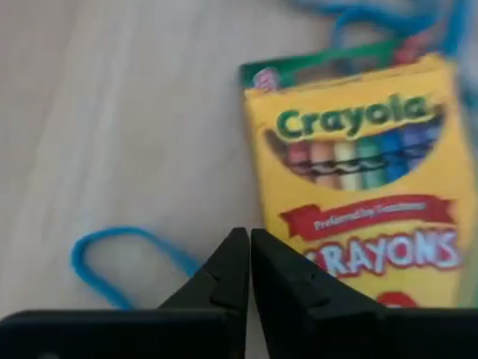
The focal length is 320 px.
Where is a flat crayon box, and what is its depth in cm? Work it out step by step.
Position in the image: (367, 189)
Edge pixels: (261, 200), (474, 177)
Span in the image = √((474 − 261)² + (200 − 177)²) = 214 px
True span ≈ 7.1 cm
Depth = focal length × true span ÷ span in the image = 320 × 7.1 ÷ 214 = 10.6 cm
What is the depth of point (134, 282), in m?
0.12
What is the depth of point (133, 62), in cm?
13.1
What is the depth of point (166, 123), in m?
0.13
